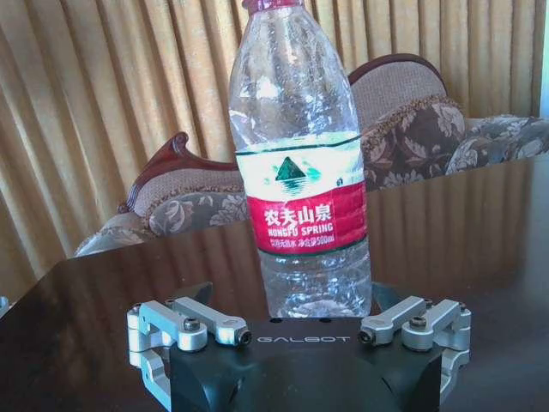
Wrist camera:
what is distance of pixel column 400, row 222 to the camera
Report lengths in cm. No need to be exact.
36
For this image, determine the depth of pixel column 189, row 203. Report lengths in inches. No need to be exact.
52
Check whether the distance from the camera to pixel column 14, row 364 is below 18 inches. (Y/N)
Y
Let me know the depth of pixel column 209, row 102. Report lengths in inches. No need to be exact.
79
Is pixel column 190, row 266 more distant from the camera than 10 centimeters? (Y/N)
Y
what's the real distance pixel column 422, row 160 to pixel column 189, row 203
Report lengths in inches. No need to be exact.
39
